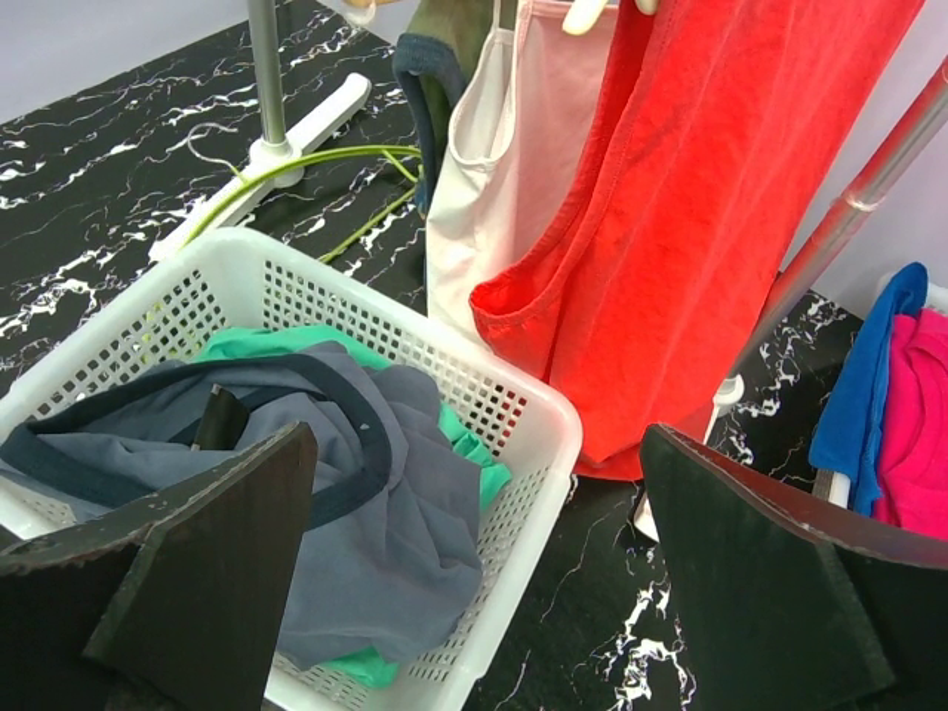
Q: If the camera wanted to lean toward the white basket @ 234,277, which way would it lean, left or right?
A: left
Q: If the white basket @ 234,277 were pushed directly toward the centre of the photo, which way would it move in the image, left or right?
A: right
